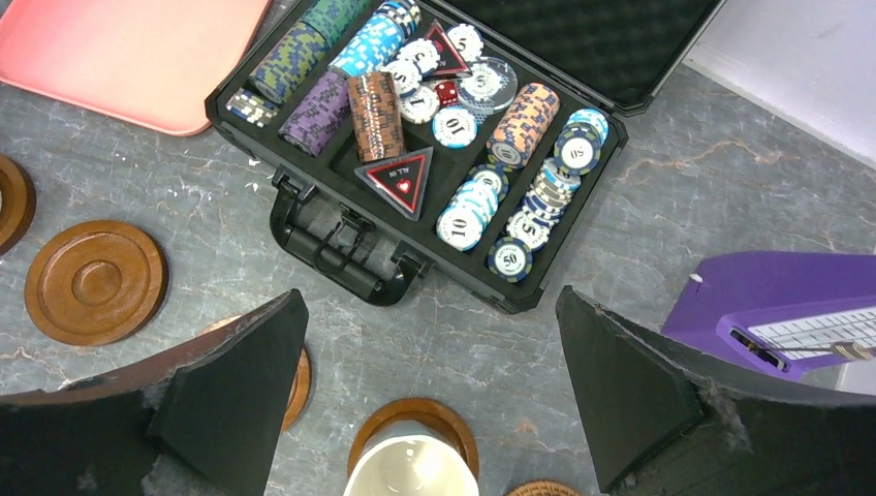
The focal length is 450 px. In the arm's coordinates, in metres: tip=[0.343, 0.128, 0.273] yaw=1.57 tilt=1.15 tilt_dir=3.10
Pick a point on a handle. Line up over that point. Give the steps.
Handle: at (378, 291)
Spot straight below the gripper: (404, 344)
Gap right in the picture ≈ -0.024 m
Gap up in the picture ≈ 0.044 m
Picture right, in the arm's axes = (cos(yaw), sin(yaw)) = (cos(1.57), sin(1.57)) = (0.001, 1.000)
Picture up, in the arm's axes = (-sin(yaw), cos(yaw)) = (-1.000, 0.001)
Move = gap right × picture right + gap up × picture up = -0.024 × (0.001, 1.000) + 0.044 × (-1.000, 0.001) = (-0.044, -0.024) m
Goal = tip + move = (0.343, 0.128) + (-0.044, -0.024) = (0.299, 0.104) m
Length of the move = √((-0.044)² + (-0.024)²) = 0.050 m
Lined up already (within 0.02 m)? 0.050 ≥ 0.02, so no
